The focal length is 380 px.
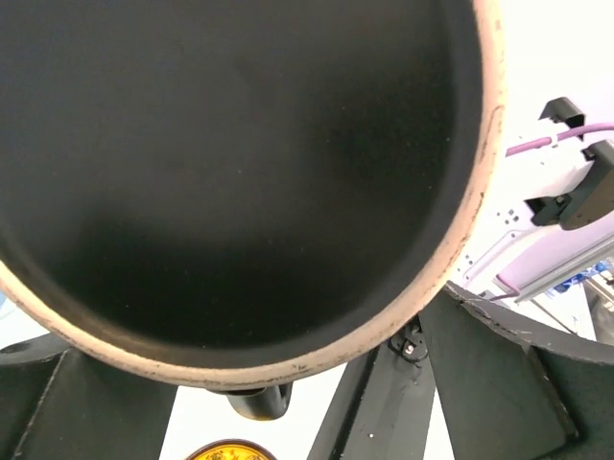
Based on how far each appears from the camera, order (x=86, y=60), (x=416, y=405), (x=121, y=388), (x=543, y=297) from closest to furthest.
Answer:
1. (x=86, y=60)
2. (x=121, y=388)
3. (x=416, y=405)
4. (x=543, y=297)

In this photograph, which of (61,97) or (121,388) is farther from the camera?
(121,388)

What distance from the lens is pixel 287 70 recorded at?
62 mm

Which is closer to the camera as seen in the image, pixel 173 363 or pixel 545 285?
pixel 173 363

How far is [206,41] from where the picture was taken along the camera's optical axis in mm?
62

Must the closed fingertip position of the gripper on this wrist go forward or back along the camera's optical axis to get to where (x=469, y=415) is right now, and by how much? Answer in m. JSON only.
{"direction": "back", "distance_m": 0.050}

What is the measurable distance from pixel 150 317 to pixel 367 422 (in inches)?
20.91

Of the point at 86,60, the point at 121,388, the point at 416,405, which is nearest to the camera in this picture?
the point at 86,60

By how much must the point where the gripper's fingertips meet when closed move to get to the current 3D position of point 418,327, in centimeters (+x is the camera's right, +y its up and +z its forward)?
(19.6, -15.2, 52.2)

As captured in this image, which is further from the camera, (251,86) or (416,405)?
(416,405)

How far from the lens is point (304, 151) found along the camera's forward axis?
0.209 ft

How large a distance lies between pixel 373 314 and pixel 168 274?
0.040 meters

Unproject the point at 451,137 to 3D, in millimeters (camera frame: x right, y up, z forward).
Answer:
(23, 16, 61)

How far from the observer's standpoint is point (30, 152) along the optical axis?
65 millimetres

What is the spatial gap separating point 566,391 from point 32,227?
98mm

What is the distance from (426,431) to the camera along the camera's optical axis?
0.563 m

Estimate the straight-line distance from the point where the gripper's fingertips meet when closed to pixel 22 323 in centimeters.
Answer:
40.1

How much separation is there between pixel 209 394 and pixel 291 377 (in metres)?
0.424

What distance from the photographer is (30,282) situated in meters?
0.070

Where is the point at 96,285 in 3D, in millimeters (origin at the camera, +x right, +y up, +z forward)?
(-41, -10, 72)

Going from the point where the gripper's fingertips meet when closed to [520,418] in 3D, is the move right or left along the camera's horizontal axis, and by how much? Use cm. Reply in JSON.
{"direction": "right", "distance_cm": 4.4}

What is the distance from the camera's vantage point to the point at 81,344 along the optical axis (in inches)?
2.97

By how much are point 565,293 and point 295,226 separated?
1237 mm

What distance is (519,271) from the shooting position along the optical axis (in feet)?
2.859

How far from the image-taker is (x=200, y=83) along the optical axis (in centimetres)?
6.3

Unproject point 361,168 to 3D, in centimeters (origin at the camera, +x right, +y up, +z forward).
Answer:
(0.9, 1.1, 6.4)

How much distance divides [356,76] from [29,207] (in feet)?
0.206
